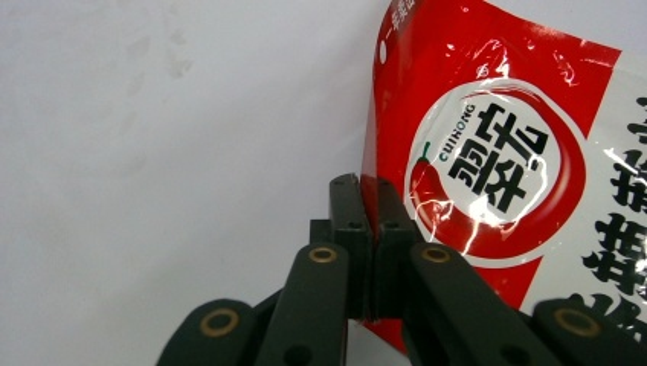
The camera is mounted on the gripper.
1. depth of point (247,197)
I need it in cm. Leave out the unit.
13
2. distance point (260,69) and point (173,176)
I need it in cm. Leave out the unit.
7
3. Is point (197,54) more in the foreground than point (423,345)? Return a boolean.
False
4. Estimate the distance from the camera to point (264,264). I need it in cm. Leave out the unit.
12
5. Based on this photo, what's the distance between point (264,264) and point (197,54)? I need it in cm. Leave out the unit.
11
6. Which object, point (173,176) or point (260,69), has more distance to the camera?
point (260,69)
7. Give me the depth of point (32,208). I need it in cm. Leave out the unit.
14
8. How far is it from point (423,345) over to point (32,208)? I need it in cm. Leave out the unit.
16
